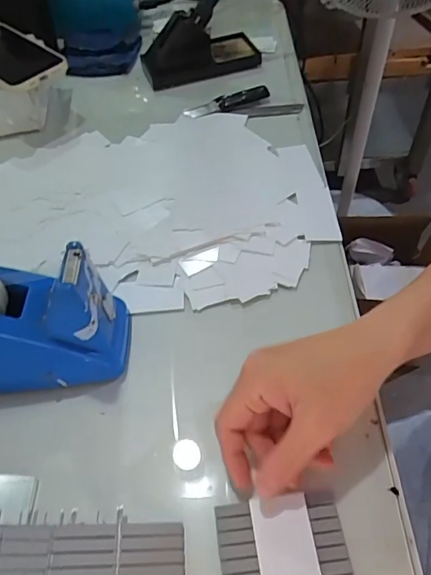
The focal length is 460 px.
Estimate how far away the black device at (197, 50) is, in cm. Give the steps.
Endpoints: (143, 68), (251, 41)
Real span ≈ 15.6 cm
Apparent span = √((251 - 143)² + (68 - 41)²) = 111 px
Distance from the camera = focal length × real span / apparent span = 460 × 15.6 / 111 = 64.6 cm
